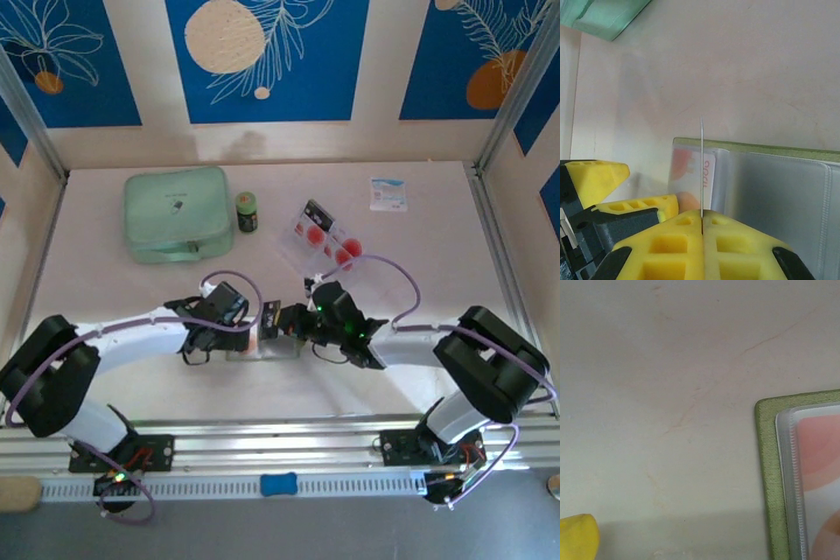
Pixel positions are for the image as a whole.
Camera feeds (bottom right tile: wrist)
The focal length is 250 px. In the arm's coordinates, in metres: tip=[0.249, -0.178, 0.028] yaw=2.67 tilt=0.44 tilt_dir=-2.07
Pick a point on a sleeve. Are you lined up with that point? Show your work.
Sleeve: at (795, 491)
Going straight down, the gripper lands at: (722, 515)
Error right in the image ~ 0.028 m
Error up in the image ~ 0.013 m
Image right, in the arm's axes = (cos(yaw), sin(yaw)) = (cos(2.67), sin(2.67)) = (-0.891, 0.454)
Image up, in the arm's axes = (-sin(yaw), cos(yaw)) = (-0.454, -0.891)
Move = error right * image right + error up * image up = 0.028 * (-0.891, 0.454) + 0.013 * (-0.454, -0.891) = (-0.031, 0.001) m
Goal = tip + move = (0.249, -0.178) + (-0.031, 0.001) = (0.218, -0.177) m
Distance to move = sqrt((-0.031)**2 + 0.001**2) = 0.031 m
Lined up (within 0.02 m)? 0.031 >= 0.02, so no
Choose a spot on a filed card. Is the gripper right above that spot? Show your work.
Filed card: at (834, 449)
Going straight down, the gripper lands at: (722, 515)
Error right in the image ~ 0.042 m
Error up in the image ~ 0.028 m
Image right, in the arm's axes = (cos(yaw), sin(yaw)) = (cos(2.67), sin(2.67)) = (-0.891, 0.454)
Image up, in the arm's axes = (-sin(yaw), cos(yaw)) = (-0.454, -0.891)
Move = error right * image right + error up * image up = 0.042 * (-0.891, 0.454) + 0.028 * (-0.454, -0.891) = (-0.050, -0.006) m
Goal = tip + move = (0.249, -0.178) + (-0.050, -0.006) = (0.199, -0.184) m
Distance to move = sqrt((-0.050)**2 + (-0.006)**2) = 0.050 m
Lined up (within 0.02 m)? 0.050 >= 0.02, so no
